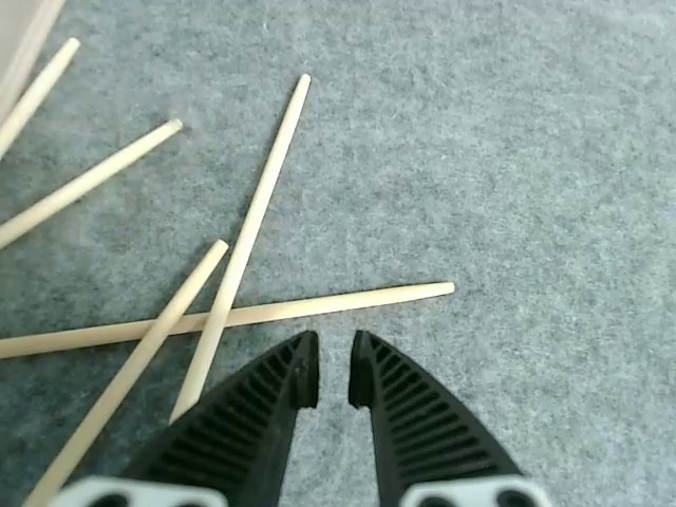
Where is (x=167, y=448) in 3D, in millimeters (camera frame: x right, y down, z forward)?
(-31, 34, 83)

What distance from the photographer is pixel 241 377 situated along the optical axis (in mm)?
104

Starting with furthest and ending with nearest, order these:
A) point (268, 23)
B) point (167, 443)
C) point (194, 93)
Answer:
1. point (268, 23)
2. point (194, 93)
3. point (167, 443)

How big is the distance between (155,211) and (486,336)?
12.9 centimetres

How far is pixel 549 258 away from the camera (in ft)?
0.657

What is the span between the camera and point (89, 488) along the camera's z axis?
70 millimetres

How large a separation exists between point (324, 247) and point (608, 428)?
12.4 cm

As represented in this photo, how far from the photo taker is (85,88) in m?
0.183

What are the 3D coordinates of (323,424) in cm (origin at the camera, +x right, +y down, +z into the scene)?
(-0.8, 5.5, 15.4)

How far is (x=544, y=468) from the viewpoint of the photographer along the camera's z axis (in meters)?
0.164

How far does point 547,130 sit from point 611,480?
154 mm

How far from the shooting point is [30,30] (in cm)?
18.4

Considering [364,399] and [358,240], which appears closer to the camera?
[364,399]

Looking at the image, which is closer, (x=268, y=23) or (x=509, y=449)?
(x=509, y=449)

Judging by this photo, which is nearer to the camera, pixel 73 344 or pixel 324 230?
pixel 73 344

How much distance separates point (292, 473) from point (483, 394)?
0.234 feet

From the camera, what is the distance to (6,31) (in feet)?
0.577

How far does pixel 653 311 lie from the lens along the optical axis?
0.201m

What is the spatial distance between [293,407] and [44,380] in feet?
0.278

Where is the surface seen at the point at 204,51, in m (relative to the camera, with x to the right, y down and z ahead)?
(-0.061, -0.086, 0.202)

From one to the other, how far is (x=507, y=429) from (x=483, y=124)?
0.443 feet

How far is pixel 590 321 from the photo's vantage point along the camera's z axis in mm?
192

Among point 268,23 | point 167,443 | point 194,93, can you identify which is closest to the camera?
point 167,443
